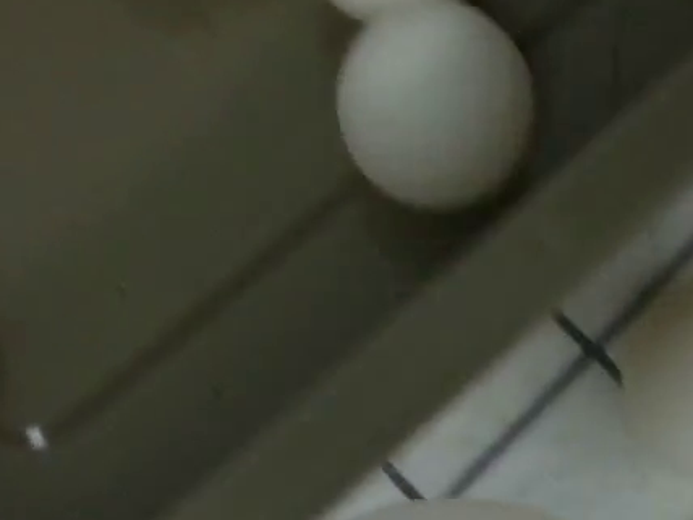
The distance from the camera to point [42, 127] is 12.6in.
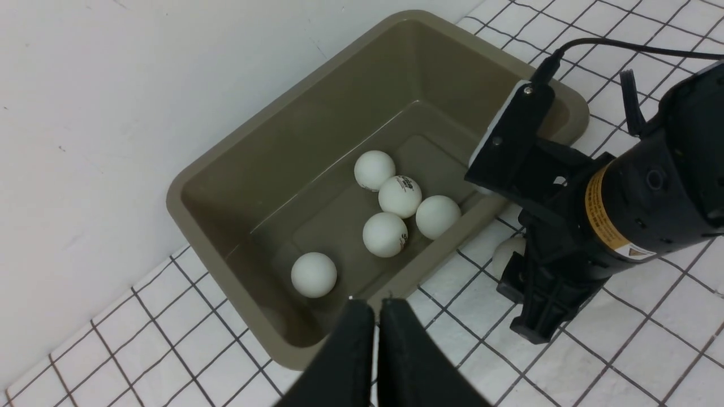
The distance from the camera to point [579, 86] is 20.3in.
